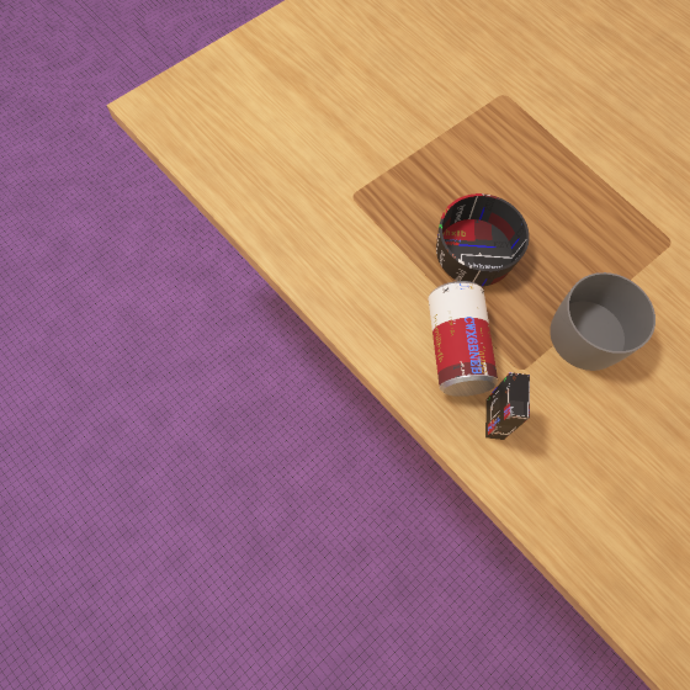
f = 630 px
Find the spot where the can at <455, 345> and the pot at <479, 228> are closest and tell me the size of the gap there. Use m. 0.020 m.
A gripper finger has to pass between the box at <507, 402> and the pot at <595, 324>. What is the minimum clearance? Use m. 0.091 m.
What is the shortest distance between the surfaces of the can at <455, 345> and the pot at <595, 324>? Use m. 0.083 m.
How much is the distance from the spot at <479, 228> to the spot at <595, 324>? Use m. 0.191 m.
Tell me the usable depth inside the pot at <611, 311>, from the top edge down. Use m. 0.064 m.
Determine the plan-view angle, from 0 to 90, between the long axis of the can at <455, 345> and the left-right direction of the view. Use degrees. 86 deg.
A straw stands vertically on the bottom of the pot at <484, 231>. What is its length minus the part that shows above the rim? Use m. 0.046 m.
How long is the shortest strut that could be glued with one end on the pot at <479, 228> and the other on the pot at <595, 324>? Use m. 0.069 m.
